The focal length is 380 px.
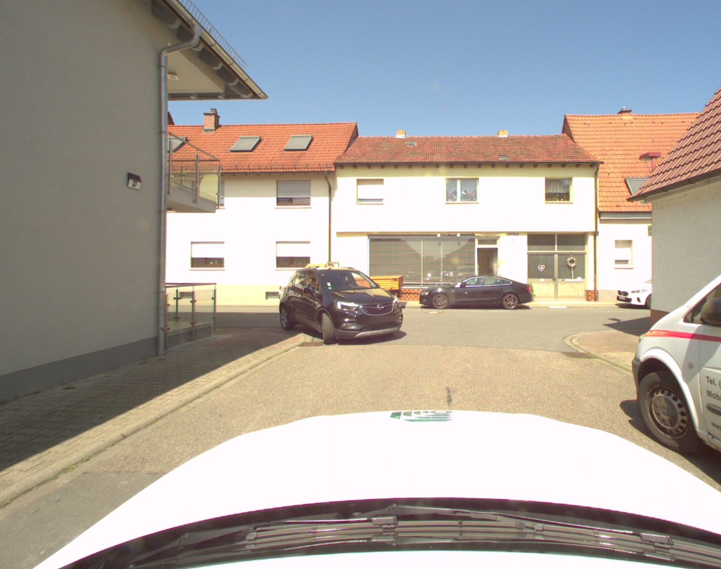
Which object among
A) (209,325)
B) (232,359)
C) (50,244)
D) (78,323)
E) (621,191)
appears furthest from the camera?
(621,191)

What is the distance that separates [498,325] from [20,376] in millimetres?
9210

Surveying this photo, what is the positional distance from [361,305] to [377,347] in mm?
958

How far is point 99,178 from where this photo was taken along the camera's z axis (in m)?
6.13

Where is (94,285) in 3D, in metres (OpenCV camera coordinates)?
(-3.73, -0.01, 6.12)

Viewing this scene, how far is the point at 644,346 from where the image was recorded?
3268 mm

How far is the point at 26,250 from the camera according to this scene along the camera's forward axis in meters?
5.18

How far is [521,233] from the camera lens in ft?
55.9

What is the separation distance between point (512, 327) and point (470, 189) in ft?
32.7

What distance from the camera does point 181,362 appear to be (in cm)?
690

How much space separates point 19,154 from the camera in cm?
506

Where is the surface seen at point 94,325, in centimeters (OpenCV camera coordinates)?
(-372, 57, 615)

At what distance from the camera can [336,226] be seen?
1859 centimetres

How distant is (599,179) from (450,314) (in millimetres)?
11658

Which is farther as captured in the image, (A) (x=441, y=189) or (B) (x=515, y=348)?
(A) (x=441, y=189)

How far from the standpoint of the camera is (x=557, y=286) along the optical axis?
17076 millimetres

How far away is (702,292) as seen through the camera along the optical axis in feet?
8.51

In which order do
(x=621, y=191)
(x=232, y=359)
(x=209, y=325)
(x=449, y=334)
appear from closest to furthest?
(x=232, y=359), (x=449, y=334), (x=209, y=325), (x=621, y=191)

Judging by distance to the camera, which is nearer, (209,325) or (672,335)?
(672,335)

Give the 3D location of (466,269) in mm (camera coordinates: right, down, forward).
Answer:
(6304, -891, 21427)

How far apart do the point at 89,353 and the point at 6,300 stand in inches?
52.7

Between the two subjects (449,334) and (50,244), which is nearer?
(50,244)

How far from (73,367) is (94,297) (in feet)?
3.16
